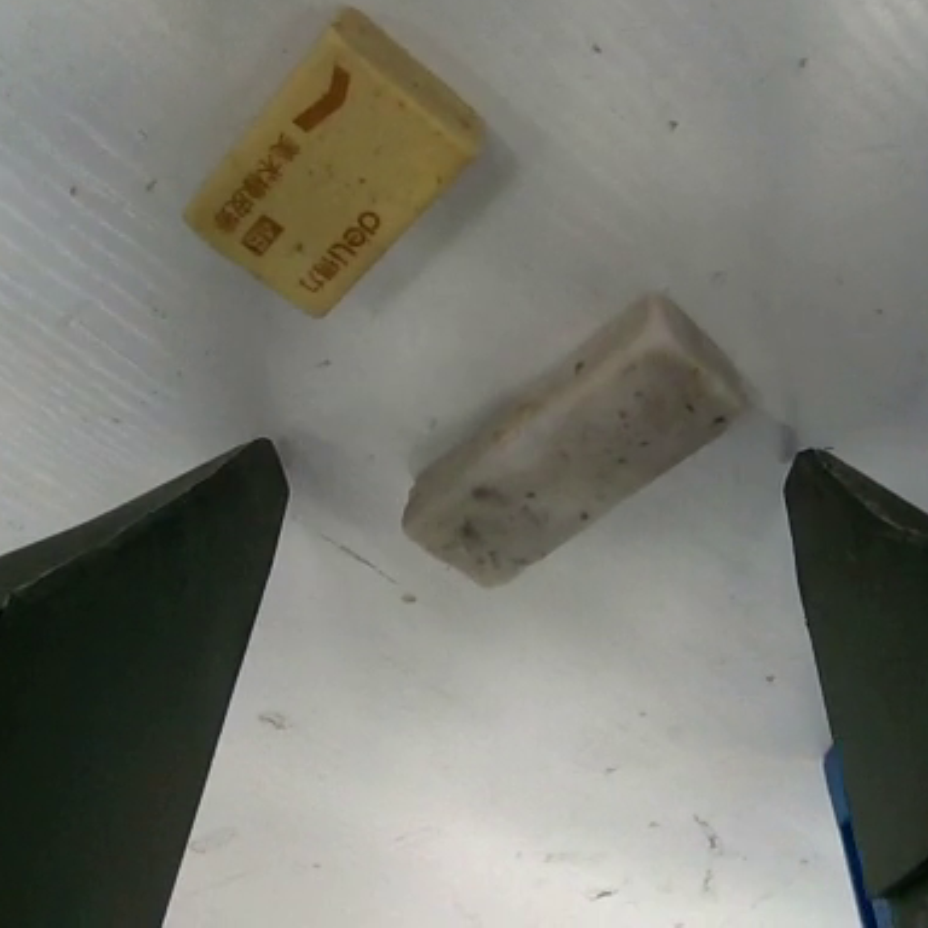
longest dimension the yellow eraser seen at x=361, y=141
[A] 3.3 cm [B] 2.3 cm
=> [A] 3.3 cm
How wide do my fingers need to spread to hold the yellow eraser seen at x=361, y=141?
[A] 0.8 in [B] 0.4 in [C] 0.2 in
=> [A] 0.8 in
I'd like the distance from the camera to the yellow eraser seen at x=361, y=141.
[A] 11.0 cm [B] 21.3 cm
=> [A] 11.0 cm
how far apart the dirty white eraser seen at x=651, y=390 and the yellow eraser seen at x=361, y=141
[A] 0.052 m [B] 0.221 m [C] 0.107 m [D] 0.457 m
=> [A] 0.052 m
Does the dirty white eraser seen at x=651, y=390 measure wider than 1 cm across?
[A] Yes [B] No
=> [A] Yes
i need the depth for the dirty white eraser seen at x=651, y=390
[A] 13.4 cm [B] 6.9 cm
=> [A] 13.4 cm
